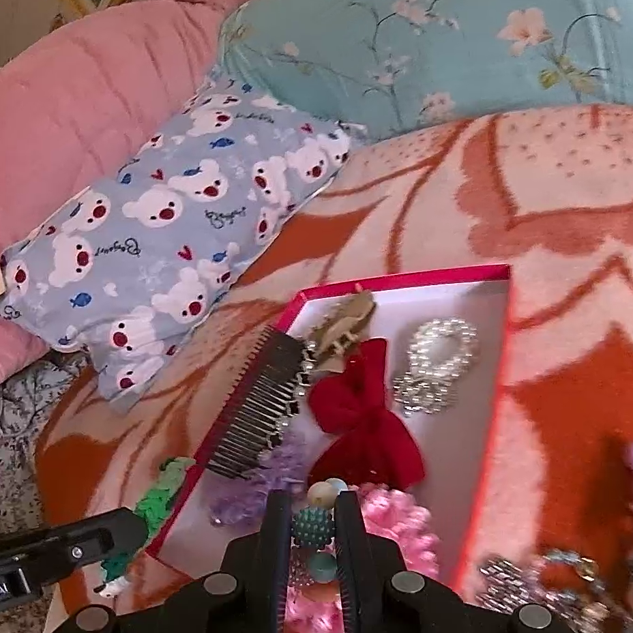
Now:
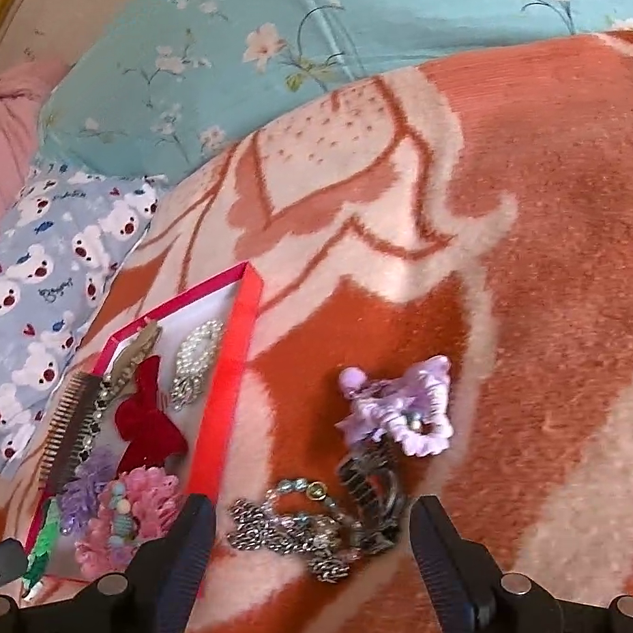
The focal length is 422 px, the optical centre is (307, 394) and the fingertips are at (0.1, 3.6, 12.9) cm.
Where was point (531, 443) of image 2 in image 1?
out of view
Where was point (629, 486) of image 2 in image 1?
out of view
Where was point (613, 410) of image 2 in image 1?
out of view
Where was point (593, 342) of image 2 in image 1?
out of view
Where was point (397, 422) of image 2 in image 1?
out of view
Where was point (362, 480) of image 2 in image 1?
out of view
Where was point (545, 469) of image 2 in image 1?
out of view
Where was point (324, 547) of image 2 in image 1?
out of view
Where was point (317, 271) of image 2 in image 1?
[582, 305]
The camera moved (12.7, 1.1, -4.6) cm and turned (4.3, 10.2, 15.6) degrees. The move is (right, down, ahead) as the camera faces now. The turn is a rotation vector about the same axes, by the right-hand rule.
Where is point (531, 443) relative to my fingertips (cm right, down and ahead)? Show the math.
Same point in image 1: out of view, so can't triangulate
Depth by eye: about 16.1 cm
Right of the camera: about 9.6 cm
Down from the camera: about 2.1 cm
Offset = (right, down, depth) - fingertips = (9.6, 2.1, 16.1) - (0.1, 3.6, 12.9) = (9.5, -1.5, 3.2) cm
Would closing now pinch that exact spot? no
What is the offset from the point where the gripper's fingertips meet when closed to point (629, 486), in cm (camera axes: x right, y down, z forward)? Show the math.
Same point in image 1: out of view, so can't triangulate
Depth by eye: about 12.0 cm
Right of the camera: about 12.0 cm
Down from the camera: about 3.4 cm
Offset = (right, down, depth) - fingertips = (12.0, 3.4, 12.0) - (0.1, 3.6, 12.9) = (11.9, -0.2, -0.9) cm
Would closing now pinch that exact spot? no
